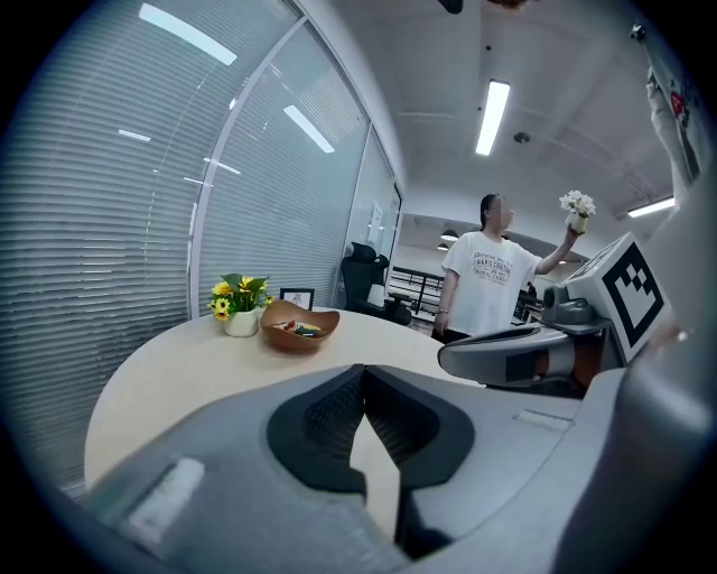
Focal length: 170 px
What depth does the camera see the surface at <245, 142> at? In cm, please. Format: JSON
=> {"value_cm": 49.2}
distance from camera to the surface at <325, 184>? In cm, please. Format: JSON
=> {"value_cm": 103.3}
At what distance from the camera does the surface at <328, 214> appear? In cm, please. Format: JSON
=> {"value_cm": 116.3}
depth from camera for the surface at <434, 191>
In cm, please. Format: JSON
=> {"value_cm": 293.3}
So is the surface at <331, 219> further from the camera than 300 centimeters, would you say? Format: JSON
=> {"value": false}
